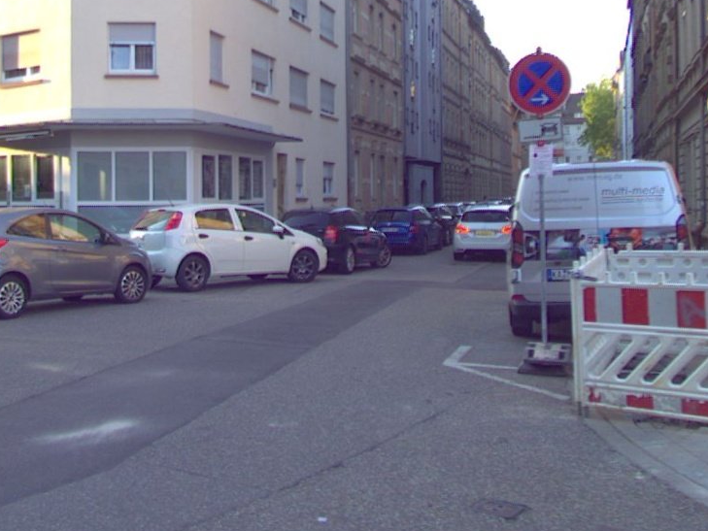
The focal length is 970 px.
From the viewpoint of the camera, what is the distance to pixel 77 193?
22.6m

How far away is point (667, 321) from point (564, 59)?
3259 millimetres

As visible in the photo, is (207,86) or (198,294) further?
(207,86)

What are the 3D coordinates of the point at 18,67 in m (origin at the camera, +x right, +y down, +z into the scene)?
(-8.55, -4.88, 23.66)

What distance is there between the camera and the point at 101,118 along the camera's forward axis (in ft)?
74.1

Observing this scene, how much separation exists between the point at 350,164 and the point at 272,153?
31.9 feet

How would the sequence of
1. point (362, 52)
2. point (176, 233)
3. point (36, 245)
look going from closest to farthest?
point (36, 245) → point (176, 233) → point (362, 52)

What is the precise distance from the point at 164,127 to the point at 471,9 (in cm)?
6182

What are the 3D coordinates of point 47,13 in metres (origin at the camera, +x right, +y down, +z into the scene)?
(-7.55, -6.00, 22.77)

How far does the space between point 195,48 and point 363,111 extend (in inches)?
726

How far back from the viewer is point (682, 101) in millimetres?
32337

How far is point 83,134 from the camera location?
74.0 ft

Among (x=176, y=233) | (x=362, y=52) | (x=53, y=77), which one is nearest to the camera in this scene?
(x=176, y=233)

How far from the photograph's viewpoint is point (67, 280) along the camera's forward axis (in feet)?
44.3

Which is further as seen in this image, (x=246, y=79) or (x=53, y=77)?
(x=246, y=79)

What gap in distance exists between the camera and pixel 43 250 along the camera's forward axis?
43.0 ft

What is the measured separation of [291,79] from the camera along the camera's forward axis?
3150 cm

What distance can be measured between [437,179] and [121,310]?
49.5 meters

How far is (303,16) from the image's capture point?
3273 cm

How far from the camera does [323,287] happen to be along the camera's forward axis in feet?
57.5

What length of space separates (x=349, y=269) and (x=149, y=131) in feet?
20.2

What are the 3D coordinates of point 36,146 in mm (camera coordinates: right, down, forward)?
(-7911, -2848, 23239)
